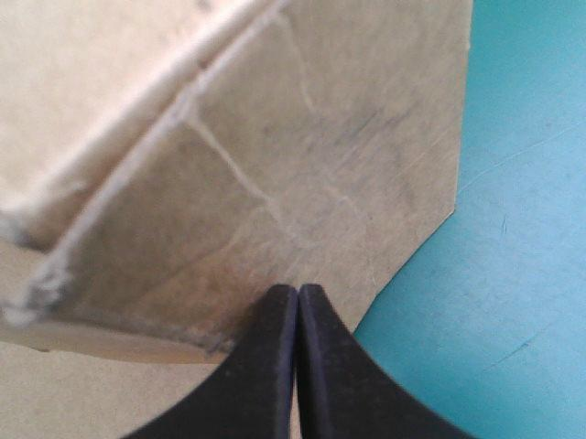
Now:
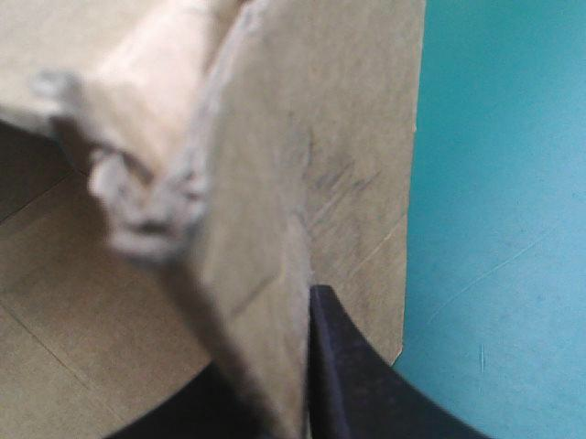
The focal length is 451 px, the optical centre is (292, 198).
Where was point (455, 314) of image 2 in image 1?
[486, 186]
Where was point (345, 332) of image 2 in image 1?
on the gripper
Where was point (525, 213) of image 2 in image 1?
[571, 96]
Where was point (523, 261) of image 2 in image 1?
[560, 141]
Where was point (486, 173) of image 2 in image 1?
[540, 52]
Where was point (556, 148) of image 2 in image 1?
out of view
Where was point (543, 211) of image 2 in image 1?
out of view
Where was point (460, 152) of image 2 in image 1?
[516, 28]
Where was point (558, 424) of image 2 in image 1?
[565, 284]
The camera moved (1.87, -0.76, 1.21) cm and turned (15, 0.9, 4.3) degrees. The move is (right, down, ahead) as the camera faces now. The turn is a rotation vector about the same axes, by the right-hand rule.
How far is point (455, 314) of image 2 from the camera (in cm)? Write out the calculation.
Match in image 1: (486, 186)
Lens distortion: small
Corrected for the turn = (486, 186) rotated by (-15, -0.9, -4.3) degrees = (485, 291)
Parallax in x = 485 - 455 = 30 px
Pixels from centre = 485 - 292 = 193 px
Depth = (focal length * move right - pixels from centre * move ahead) / parallax = (451 * 1.87 - 193 * 1.21) / 30 = (843.37 - 233.53) / 30 = 609.84 / 30 = 20.3 cm
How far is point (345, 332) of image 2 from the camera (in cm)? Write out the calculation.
Match in image 1: it moves with the camera, so can't triangulate
Depth by eye ≈ 9.2 cm
